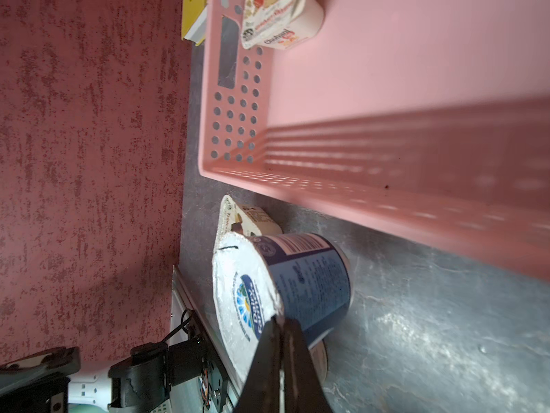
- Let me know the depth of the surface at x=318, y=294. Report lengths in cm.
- 10.8 cm
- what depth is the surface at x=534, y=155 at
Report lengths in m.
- 0.107 m
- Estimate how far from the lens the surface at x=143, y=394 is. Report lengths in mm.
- 368 mm
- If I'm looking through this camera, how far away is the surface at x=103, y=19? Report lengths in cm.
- 52.5 cm
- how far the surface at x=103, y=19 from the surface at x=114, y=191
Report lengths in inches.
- 14.6 in
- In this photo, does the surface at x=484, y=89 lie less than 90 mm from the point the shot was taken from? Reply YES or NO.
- NO
